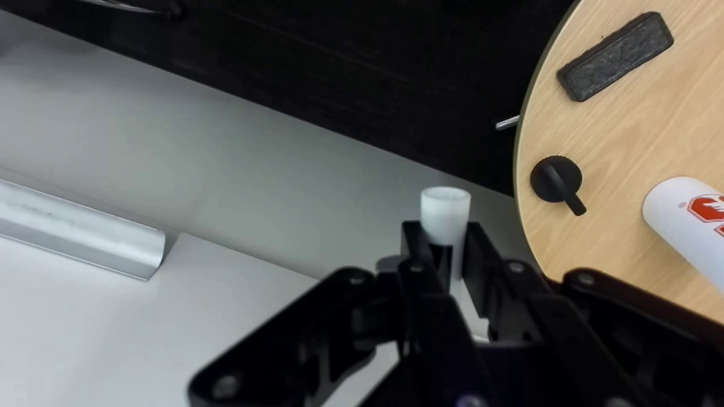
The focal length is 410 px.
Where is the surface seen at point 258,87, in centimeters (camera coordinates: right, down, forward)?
(-36.1, -39.3, 139.6)

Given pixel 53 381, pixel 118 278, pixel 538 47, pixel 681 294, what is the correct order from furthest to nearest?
pixel 538 47, pixel 681 294, pixel 118 278, pixel 53 381

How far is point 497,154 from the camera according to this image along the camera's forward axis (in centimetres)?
139.0

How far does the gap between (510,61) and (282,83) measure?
73.3 cm

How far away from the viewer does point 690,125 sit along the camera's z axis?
572 mm

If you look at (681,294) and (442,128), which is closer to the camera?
(681,294)

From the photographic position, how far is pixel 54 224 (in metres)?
0.512

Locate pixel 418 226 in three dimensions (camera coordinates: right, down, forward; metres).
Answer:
(0.020, 0.009, 0.160)

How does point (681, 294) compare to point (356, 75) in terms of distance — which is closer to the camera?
point (681, 294)

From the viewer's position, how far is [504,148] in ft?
4.540

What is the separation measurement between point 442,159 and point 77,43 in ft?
3.942

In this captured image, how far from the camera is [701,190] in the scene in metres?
0.564

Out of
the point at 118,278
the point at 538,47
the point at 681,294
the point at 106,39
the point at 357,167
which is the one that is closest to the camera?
the point at 118,278

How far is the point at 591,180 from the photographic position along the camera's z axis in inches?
24.50

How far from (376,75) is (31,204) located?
1.036 m

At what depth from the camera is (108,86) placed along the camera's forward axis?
1050 mm

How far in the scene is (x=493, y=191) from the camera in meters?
1.340

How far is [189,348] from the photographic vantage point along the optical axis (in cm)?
44.0

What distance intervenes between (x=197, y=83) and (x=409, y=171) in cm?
72.0

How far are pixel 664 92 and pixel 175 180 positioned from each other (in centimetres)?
78.0

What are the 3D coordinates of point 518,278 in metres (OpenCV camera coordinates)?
(0.045, 0.022, 0.122)

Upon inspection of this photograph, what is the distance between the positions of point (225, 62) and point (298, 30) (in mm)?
272

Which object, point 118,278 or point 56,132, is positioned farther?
point 56,132
